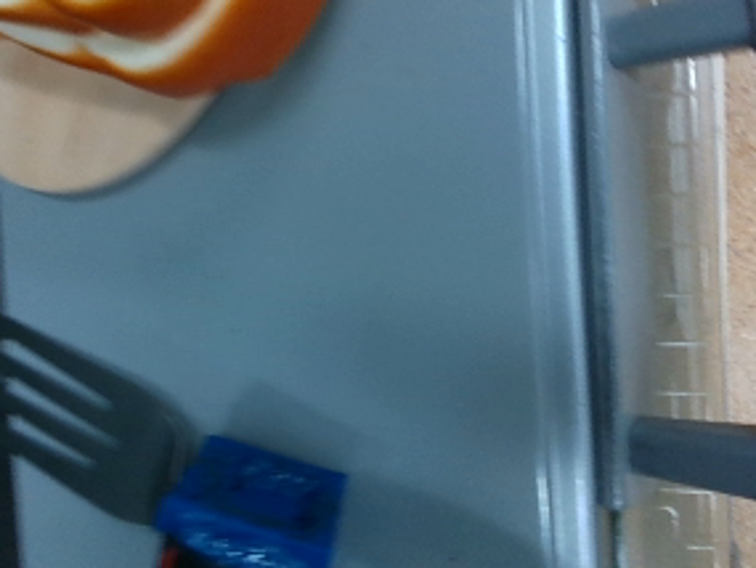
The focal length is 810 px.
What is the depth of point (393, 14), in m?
0.212
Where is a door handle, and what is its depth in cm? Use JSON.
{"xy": [680, 27], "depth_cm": 18.9}
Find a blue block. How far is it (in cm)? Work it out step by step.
Location: (253, 502)
Endpoints: (175, 486), (332, 536)
Size in pixels = √((332 − 175)² + (536 − 486)²) = 165 px
Physical size ≈ 3.9 cm
Depth = focal length × physical size ÷ size in pixels = 810 × 3.9 ÷ 165 = 19.1 cm
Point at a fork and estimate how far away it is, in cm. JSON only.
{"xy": [54, 410], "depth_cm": 26.0}
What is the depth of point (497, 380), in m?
0.206
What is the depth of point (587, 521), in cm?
20.2
